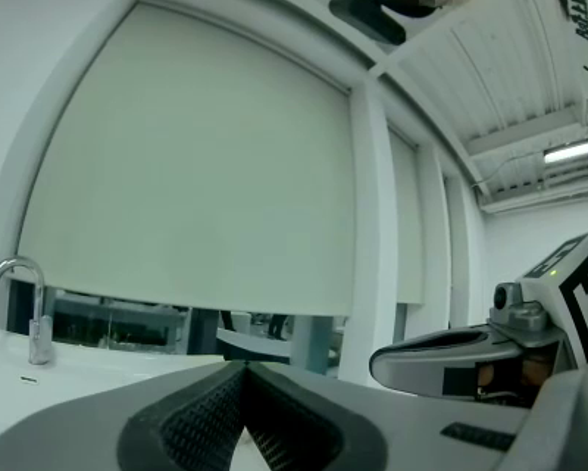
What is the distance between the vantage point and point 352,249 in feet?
4.114

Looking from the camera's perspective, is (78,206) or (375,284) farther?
(375,284)

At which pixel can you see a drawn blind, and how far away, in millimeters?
[197, 159], 810 millimeters

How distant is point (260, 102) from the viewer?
1052 millimetres

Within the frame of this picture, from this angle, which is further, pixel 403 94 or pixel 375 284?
pixel 403 94

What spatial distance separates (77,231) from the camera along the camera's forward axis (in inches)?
20.13

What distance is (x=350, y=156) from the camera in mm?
1390

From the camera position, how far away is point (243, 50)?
1.057 meters

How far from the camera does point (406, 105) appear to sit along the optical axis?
1768 mm

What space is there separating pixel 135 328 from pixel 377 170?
5.399 feet

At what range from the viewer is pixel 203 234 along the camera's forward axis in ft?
2.557

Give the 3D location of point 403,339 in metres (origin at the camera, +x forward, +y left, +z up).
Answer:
(1.773, -0.971, -0.858)

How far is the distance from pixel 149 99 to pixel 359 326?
1449mm

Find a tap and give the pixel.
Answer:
(34, 308)

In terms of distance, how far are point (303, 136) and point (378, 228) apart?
0.630m

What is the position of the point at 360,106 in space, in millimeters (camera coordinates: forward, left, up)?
(1449, -484, 875)

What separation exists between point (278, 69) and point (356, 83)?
642mm

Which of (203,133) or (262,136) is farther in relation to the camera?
(262,136)

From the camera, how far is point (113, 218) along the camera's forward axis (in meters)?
0.593
